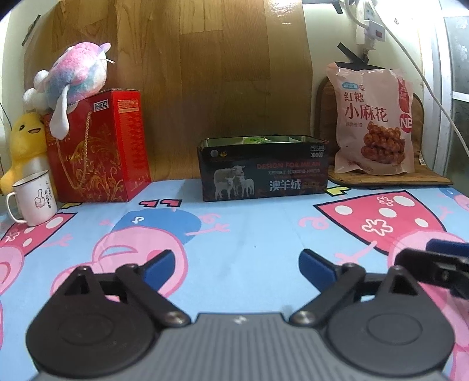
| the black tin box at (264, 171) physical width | 20.4 cm |
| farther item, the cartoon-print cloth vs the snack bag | the snack bag |
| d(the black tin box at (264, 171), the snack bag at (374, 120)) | 27.4 cm |
